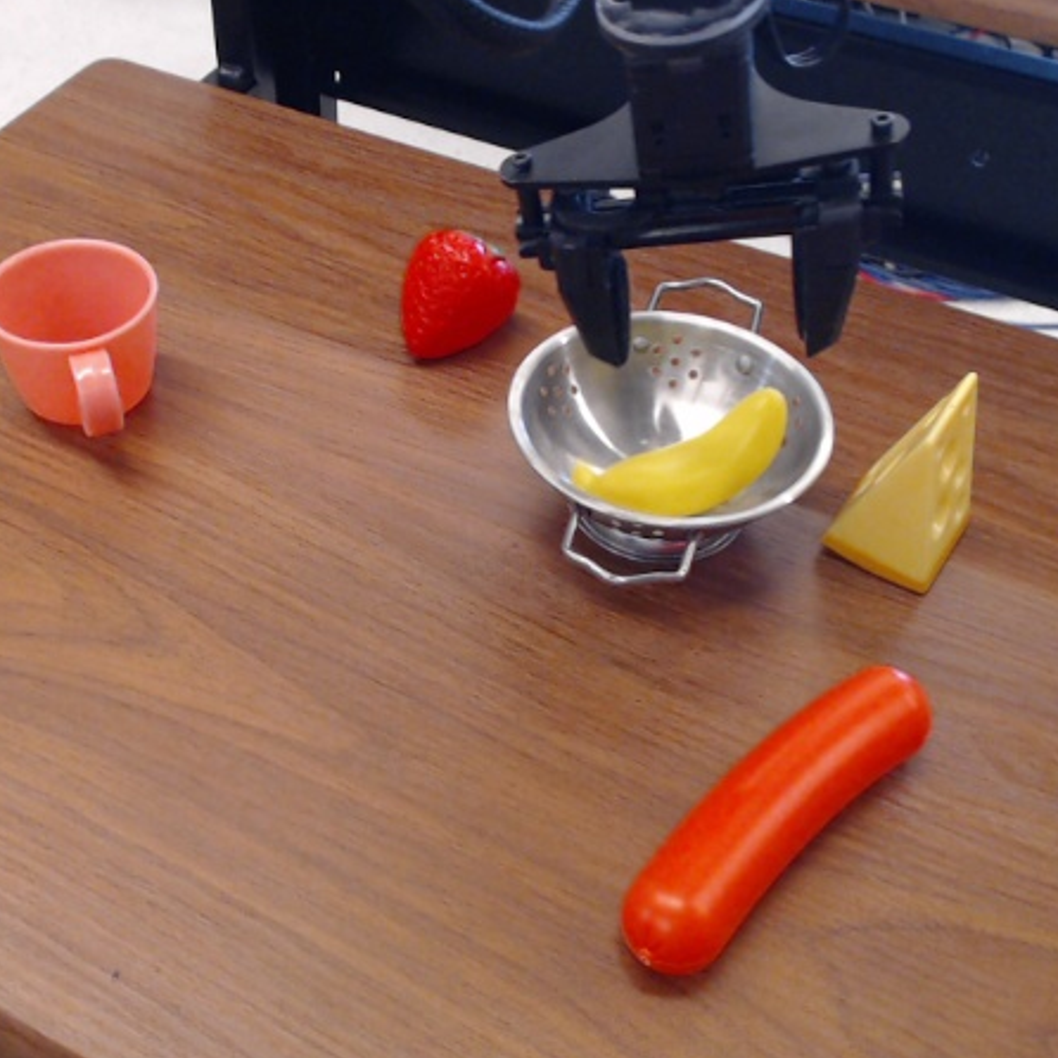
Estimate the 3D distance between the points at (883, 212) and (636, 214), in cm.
6.4
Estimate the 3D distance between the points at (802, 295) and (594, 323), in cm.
5.8
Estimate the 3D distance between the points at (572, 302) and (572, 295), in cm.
0.3
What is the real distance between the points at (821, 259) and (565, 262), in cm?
6.8
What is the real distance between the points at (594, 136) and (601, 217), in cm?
2.2
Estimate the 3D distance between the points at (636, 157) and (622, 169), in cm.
0.7
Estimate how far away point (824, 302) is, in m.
0.396
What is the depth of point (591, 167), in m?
0.381
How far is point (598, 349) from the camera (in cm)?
42.3
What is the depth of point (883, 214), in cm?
38.2
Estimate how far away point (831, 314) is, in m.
0.400
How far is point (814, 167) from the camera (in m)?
0.377
